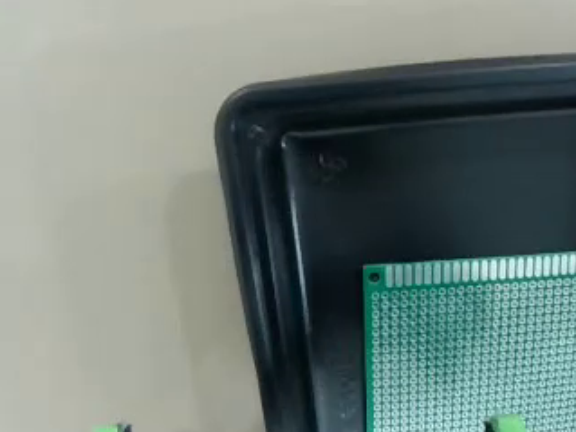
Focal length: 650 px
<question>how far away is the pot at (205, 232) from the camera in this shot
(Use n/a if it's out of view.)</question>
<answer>n/a</answer>
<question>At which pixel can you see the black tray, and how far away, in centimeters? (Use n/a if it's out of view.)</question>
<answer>(275, 335), 13.8 cm</answer>
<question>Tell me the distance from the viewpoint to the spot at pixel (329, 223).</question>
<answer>The spot at pixel (329, 223) sits about 16.1 cm away.</answer>
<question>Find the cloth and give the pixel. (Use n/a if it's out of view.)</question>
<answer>n/a</answer>
